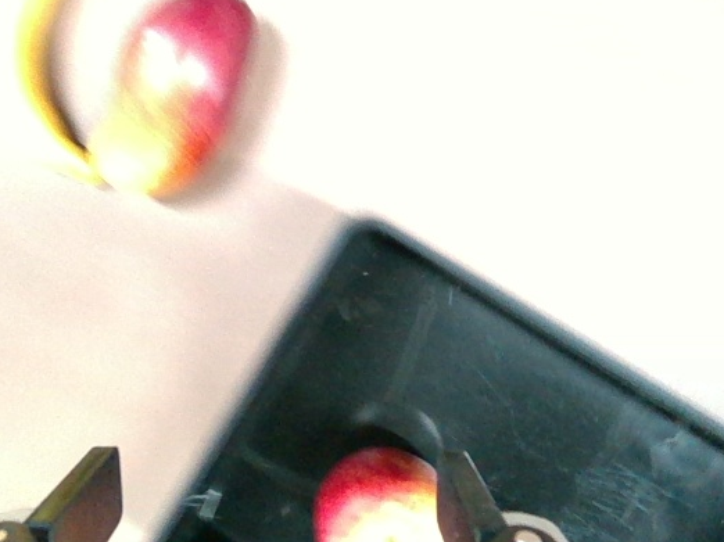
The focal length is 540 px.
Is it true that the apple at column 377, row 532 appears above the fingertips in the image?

no

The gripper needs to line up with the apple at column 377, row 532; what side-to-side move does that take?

right 4.2cm

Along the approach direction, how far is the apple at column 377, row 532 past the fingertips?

8.8cm

